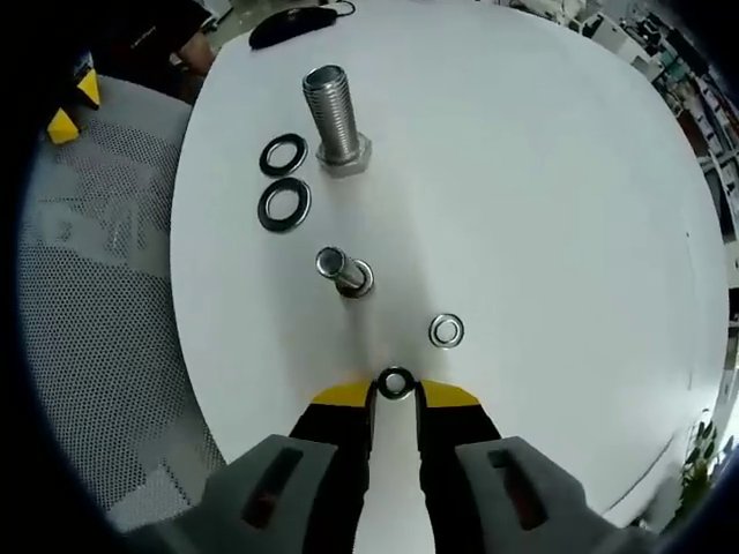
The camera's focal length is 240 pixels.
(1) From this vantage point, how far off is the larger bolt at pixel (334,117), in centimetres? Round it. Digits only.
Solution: 9
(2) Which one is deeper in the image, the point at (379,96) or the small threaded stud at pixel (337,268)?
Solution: point at (379,96)
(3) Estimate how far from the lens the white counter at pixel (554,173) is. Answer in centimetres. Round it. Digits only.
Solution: 14
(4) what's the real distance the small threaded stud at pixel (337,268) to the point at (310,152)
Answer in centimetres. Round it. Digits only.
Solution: 11
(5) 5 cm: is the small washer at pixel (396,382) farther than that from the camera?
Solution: yes
